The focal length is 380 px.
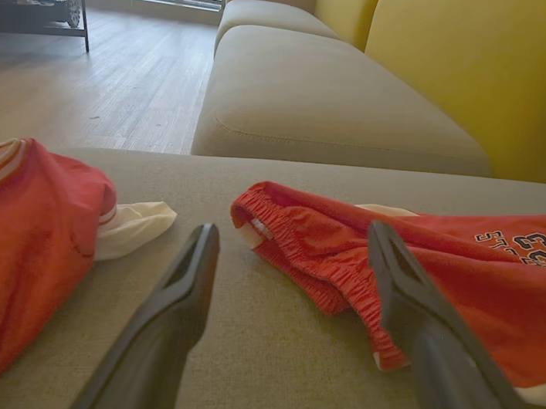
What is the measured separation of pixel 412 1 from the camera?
1207 mm

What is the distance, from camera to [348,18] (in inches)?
70.80

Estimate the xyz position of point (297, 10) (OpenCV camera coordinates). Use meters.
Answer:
(0.160, -1.223, 2.348)

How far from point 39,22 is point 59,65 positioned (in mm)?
848

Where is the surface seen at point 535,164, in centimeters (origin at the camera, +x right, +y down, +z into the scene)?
(49.6, -7.5, 68.1)

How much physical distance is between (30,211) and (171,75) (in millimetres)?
1910

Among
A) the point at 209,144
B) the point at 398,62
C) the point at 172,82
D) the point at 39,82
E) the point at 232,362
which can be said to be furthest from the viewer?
the point at 172,82

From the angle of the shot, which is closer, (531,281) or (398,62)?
(531,281)

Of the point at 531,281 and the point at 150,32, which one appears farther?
the point at 150,32

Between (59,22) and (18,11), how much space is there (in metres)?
0.24

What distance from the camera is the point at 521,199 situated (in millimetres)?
445

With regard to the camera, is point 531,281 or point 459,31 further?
point 459,31

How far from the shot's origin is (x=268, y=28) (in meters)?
1.49

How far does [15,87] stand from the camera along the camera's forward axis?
154.2 centimetres

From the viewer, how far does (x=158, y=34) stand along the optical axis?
2.79m

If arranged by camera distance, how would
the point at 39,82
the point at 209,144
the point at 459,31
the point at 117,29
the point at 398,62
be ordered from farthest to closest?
the point at 117,29
the point at 39,82
the point at 398,62
the point at 459,31
the point at 209,144

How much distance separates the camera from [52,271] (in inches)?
8.52

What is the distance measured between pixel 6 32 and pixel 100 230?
2.53 meters

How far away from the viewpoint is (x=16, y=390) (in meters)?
0.19

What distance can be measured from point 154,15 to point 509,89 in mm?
3497

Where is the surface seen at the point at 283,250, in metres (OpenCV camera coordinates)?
(0.008, 0.032, 0.265)

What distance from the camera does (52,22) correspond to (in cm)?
247.3

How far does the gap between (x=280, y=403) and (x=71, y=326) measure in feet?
0.42
